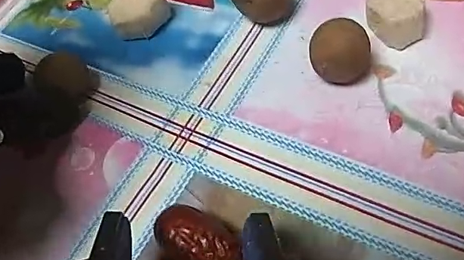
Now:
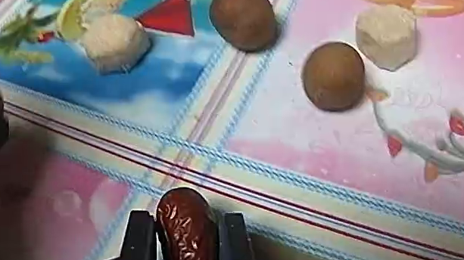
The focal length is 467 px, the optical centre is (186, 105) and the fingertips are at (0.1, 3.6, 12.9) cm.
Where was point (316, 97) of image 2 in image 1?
[322, 70]
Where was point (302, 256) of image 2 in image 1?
[296, 221]
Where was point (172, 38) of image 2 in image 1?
[194, 9]
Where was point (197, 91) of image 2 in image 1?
[212, 60]
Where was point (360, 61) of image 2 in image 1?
[366, 38]
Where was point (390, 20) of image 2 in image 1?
[400, 1]
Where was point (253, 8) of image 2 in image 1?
out of view
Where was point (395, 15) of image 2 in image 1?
out of view
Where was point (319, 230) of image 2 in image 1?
[316, 197]
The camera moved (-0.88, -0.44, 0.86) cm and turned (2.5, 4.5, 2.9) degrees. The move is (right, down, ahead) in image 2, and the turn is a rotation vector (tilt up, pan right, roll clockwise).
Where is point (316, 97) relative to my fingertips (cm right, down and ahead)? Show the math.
Same point in image 1: (322, 70)
Lens distortion: small
With the camera's turn undone = (322, 70) rotated by (-2.5, -4.5, -2.9) degrees = (281, 85)
Shift in x = 281 - 316 = -35 px
Pixels from centre = 281 - 186 = 95 px
Depth = (focal length × move right - pixels from centre × move ahead) / shift = (467 × (-0.88) - 95 × 0.86) / (-35) = (-410.96 - 81.7) / (-35) = -492.66 / (-35) = 14.1 cm
Right of the camera ≈ 4.1 cm
Down from the camera ≈ -0.2 cm
Offset = (right, down, depth) - fingertips = (4.1, -0.2, 14.1) - (0.1, 3.6, 12.9) = (4.0, -3.8, 1.2) cm
Is that point where the fingertips would close? no
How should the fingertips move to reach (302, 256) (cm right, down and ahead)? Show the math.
Same point in image 1: (296, 221)
Lens distortion: noticeable, but triangulation still works here
With the camera's turn undone = (296, 221) rotated by (-2.5, -4.5, -2.9) degrees = (265, 236)
Shift in x = 265 - 302 = -37 px
Pixels from centre = 265 - 186 = 79 px
Depth = (focal length × move right - pixels from centre × move ahead) / shift = (467 × (-0.88) - 79 × 0.86) / (-37) = (-410.96 - 67.94) / (-37) = -478.9 / (-37) = 12.9 cm
Right of the camera ≈ 3.4 cm
Down from the camera ≈ 4.5 cm
Offset = (right, down, depth) - fingertips = (3.4, 4.5, 12.9) - (0.1, 3.6, 12.9) = (3.3, 0.9, 0.0) cm
Is that point where the fingertips would close? maybe
